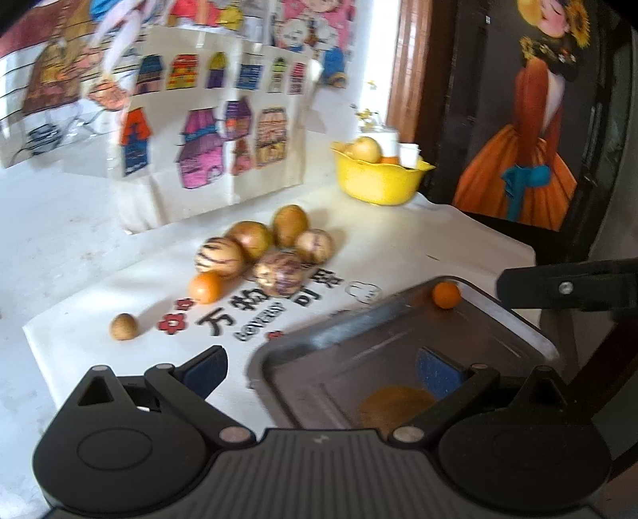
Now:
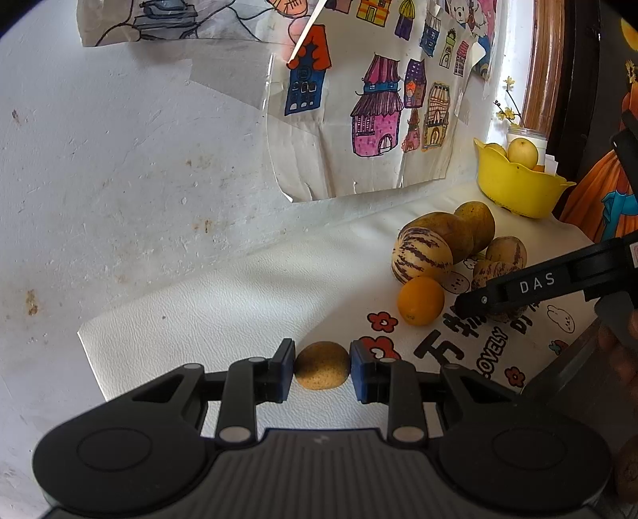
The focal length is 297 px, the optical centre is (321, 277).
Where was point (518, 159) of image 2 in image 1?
[358, 156]
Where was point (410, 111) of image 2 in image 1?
[233, 142]
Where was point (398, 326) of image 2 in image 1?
[194, 306]
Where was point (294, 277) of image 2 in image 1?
[139, 282]
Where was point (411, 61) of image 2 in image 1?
[228, 102]
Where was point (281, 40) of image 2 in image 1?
[112, 129]
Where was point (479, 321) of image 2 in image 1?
[262, 299]
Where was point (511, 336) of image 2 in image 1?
[289, 308]
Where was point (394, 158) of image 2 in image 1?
[223, 182]
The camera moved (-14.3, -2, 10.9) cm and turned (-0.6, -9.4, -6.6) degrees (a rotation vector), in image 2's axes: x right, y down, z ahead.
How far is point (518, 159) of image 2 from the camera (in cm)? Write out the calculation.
Match in image 1: (358, 156)
Lens distortion: too large to triangulate
Estimated depth ≈ 37.2 cm
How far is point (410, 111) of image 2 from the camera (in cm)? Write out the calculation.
Match in image 1: (233, 142)
Lens distortion: too large to triangulate
Estimated depth ≈ 29.6 cm
